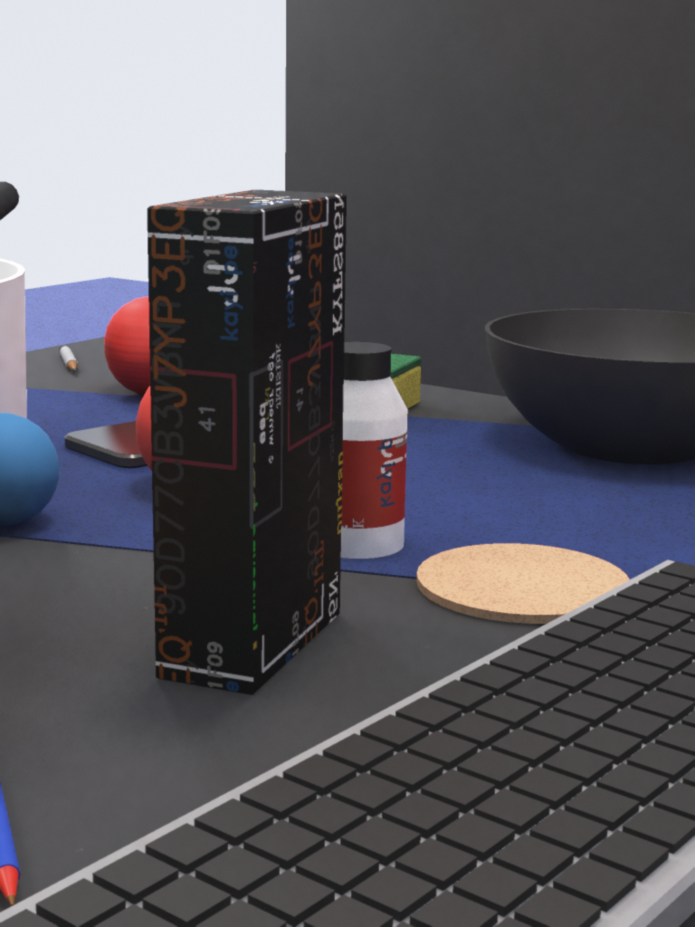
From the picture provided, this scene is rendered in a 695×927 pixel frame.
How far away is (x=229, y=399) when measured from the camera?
508 millimetres

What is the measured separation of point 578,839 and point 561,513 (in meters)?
0.372

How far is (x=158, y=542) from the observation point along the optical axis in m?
0.533

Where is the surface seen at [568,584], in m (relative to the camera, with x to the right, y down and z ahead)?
(0.099, 0.054, 0.644)

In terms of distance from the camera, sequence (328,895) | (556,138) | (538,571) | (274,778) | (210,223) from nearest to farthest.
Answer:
(328,895), (274,778), (210,223), (538,571), (556,138)

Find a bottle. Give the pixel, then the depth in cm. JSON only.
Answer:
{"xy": [372, 454], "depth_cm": 67.3}

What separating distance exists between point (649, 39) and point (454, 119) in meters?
0.199

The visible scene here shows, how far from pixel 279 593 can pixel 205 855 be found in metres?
0.167

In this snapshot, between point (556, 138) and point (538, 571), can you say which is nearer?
point (538, 571)

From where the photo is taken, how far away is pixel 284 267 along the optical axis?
1.703ft

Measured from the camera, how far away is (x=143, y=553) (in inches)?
27.21

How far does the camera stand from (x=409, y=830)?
15.95 inches

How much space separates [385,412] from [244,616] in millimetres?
175

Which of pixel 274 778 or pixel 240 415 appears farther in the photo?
pixel 240 415

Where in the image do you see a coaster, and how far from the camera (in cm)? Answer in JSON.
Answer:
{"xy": [516, 581], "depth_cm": 64.6}

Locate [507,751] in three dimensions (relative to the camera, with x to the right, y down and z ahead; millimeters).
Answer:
(50, 91, 455)

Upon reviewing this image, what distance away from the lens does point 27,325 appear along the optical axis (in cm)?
568.8

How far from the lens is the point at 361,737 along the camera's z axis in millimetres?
462

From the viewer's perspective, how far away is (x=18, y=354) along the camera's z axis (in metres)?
0.782
